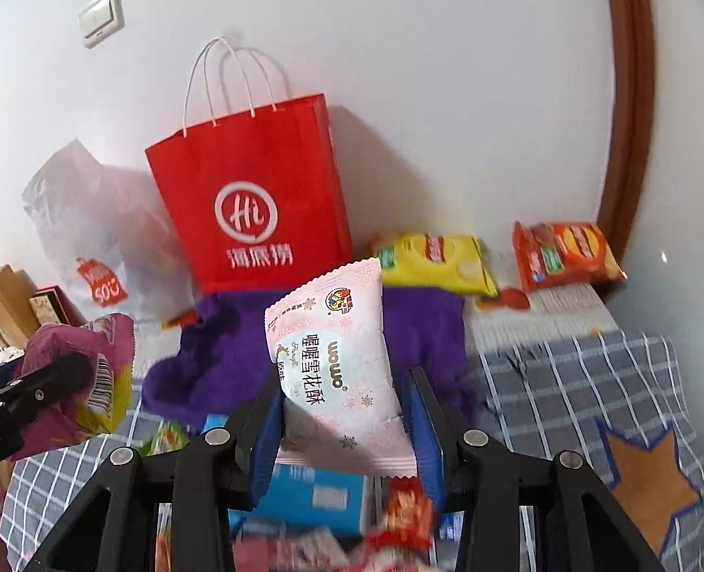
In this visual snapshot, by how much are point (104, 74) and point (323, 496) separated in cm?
61.8

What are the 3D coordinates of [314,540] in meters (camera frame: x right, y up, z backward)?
(-0.026, -0.186, -0.186)

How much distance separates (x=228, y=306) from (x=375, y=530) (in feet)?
1.169

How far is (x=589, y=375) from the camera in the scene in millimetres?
295

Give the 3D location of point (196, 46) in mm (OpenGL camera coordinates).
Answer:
(-209, 328, -321)

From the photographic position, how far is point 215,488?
54 millimetres

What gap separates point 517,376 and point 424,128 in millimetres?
336

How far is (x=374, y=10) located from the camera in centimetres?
30.3

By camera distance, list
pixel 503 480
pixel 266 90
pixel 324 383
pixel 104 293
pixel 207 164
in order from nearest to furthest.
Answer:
pixel 503 480
pixel 324 383
pixel 207 164
pixel 266 90
pixel 104 293

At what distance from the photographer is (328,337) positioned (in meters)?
0.101

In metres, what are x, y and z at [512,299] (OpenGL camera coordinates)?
(0.224, -0.019, -0.421)

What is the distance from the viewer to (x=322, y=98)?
1.181 feet

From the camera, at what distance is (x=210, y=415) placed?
270 millimetres

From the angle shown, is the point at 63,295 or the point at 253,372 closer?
the point at 253,372

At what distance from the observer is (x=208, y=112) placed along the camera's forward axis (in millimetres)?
388

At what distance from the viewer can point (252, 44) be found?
12.97 inches

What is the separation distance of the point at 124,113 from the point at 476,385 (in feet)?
2.025

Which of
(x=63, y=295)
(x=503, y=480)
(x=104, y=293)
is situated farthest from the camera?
(x=63, y=295)

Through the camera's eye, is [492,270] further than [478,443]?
Yes

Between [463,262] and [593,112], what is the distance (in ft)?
1.107

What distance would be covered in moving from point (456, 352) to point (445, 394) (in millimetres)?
51

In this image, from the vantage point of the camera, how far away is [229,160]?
33.6 cm

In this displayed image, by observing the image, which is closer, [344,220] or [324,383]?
[324,383]
